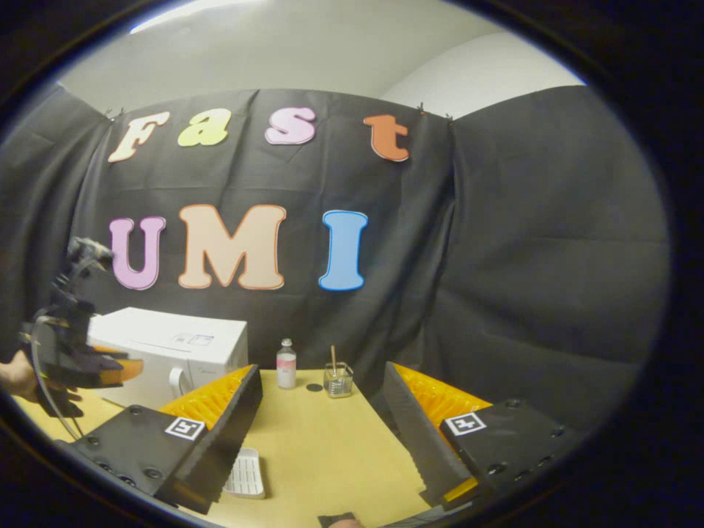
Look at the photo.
Q: Which is at less depth: the small bottle or the spot at pixel (x=443, y=145)? Format: JSON
A: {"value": "small bottle"}
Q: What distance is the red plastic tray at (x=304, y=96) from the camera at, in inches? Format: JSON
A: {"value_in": null}
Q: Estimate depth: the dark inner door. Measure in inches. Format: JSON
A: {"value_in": null}
Q: For this image, is the camera closer to the spot at pixel (x=242, y=145) or not, when compared with the yellow table at (x=320, y=440)? Format: JSON
A: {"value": false}
